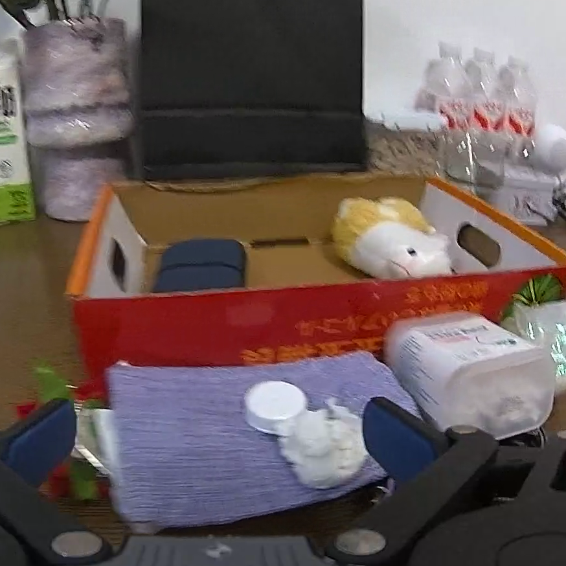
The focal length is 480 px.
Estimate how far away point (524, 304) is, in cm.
27.0
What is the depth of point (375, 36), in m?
0.587
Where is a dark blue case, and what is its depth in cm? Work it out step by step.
Position in the image: (202, 265)
Edges: (157, 266), (246, 264)
Size in pixels = sqrt((246 - 157)^2 + (266 - 264)^2) = 89 px
Real size: about 7.0 cm
Distance from the camera = focal length * real size / size in pixels = 480 * 7.0 / 89 = 37.8 cm
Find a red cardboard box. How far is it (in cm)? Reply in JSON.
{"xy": [289, 317], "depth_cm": 25.8}
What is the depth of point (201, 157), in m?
0.548
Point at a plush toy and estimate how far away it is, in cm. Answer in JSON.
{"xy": [393, 239], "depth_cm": 37.6}
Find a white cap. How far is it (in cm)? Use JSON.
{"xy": [274, 406], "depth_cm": 22.5}
